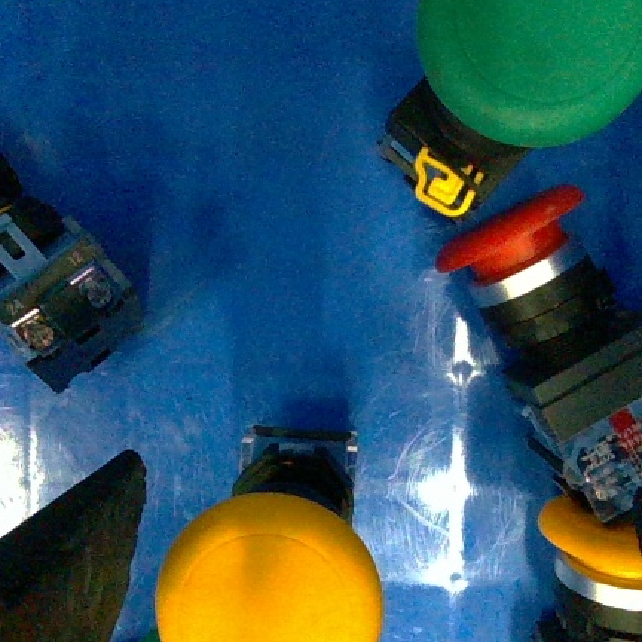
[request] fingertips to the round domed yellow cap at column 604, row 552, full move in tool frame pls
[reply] Your fingertips get to the round domed yellow cap at column 604, row 552 if you move the hand 53 millimetres right, 38 millimetres down and 16 millimetres forward.
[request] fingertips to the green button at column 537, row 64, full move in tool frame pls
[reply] Your fingertips get to the green button at column 537, row 64 if you move the hand 22 millimetres right, 62 millimetres up and 21 millimetres forward.
